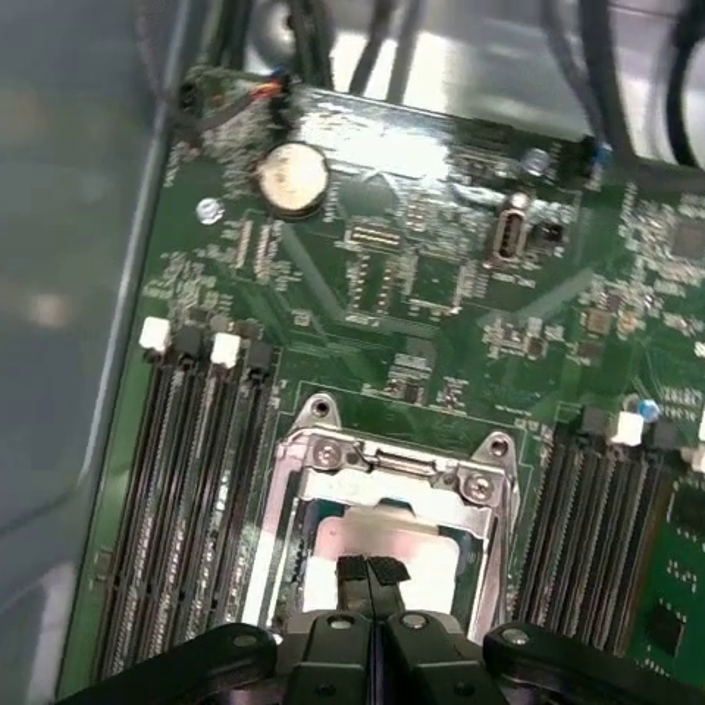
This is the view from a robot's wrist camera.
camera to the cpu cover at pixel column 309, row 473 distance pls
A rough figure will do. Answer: About 17 cm.
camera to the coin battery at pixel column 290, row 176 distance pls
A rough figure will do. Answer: About 17 cm.
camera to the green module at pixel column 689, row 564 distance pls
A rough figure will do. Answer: About 16 cm.
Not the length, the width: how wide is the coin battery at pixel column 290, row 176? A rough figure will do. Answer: About 2 cm.
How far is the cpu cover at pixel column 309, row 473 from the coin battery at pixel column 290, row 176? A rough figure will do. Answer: About 9 cm.
